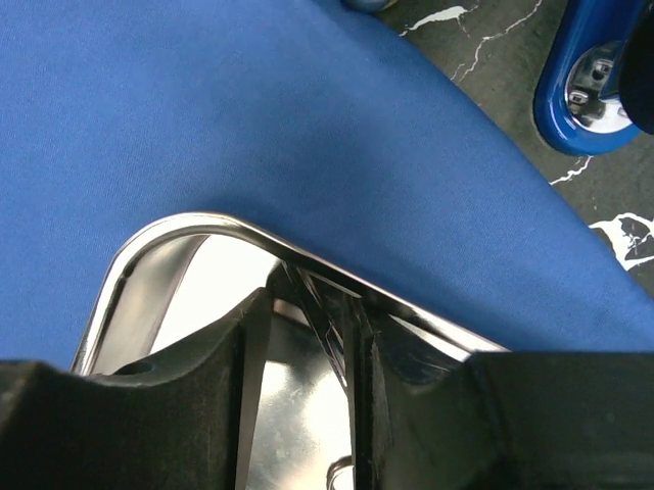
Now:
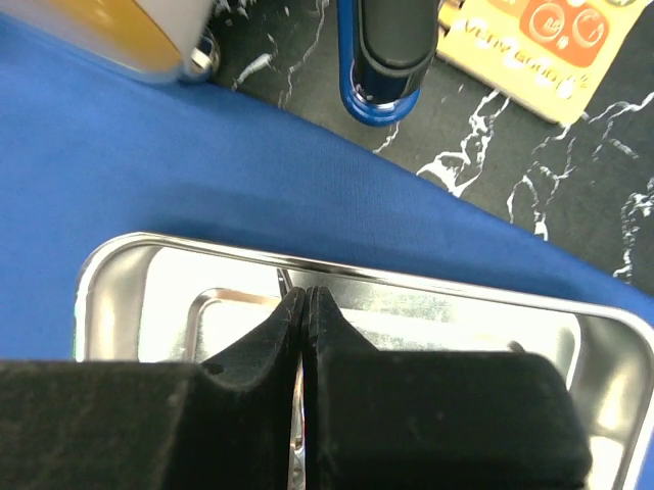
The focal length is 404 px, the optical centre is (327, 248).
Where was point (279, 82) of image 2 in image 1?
[463, 49]
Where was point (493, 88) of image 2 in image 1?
out of view
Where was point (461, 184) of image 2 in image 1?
[632, 259]
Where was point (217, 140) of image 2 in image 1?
[360, 98]
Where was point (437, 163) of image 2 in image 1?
[616, 224]
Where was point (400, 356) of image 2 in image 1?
on the gripper
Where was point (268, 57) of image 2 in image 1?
[461, 12]
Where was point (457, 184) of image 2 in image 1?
[628, 257]
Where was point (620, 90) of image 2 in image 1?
out of view
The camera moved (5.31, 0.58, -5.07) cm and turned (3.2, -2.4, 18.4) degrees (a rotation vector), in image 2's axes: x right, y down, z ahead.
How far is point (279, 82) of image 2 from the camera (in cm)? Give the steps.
In image 1: (463, 49)
Lens distortion: small
With the camera's turn undone = (463, 49) rotated by (-3.2, 2.4, -18.4) degrees = (412, 39)
Shift in x = 412 - 279 = 133 px
Pixels from centre = 412 - 327 = 85 px
Depth = (focal length * move right - pixels from centre * move ahead) / shift = (404 * 5.31 - 85 * (-5.07)) / 133 = (2145.24 - (-430.95)) / 133 = 2576.19 / 133 = 19.4 cm
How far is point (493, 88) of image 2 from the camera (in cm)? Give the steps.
In image 1: out of view, so can't triangulate
Estimated depth: about 19.0 cm
